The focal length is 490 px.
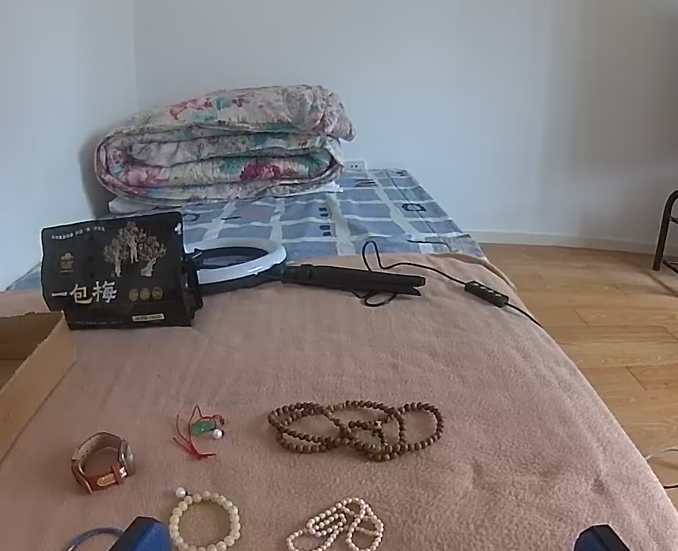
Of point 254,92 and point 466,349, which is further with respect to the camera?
point 254,92

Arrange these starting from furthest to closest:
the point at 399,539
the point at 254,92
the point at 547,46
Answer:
the point at 547,46
the point at 254,92
the point at 399,539

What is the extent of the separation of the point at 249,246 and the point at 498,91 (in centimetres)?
135.3

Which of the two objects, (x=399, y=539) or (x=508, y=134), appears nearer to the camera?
(x=399, y=539)

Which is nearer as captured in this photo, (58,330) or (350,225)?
(58,330)

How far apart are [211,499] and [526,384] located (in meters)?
0.336

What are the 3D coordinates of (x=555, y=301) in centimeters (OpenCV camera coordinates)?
(70.1, 6.4, 147.3)

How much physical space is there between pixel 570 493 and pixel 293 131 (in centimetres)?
119.0

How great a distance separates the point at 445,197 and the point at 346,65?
2.149 feet

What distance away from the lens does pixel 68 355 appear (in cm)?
53.4

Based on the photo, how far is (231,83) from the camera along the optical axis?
1.707 m

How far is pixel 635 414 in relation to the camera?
920mm

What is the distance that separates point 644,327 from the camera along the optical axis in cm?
131.0

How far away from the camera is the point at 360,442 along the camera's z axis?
392 mm

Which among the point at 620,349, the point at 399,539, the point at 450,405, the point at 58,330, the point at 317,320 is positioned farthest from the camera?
the point at 620,349

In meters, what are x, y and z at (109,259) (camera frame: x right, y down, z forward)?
(-0.316, -0.035, 0.622)

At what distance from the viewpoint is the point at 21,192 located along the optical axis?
96.9cm

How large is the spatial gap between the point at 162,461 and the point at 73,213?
1.105 m

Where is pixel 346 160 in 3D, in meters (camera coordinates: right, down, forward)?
(0.023, -0.448, 1.843)

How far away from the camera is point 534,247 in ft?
6.457

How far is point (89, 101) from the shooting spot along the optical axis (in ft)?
4.265

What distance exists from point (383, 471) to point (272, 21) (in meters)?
1.714

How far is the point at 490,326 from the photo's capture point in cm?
60.2
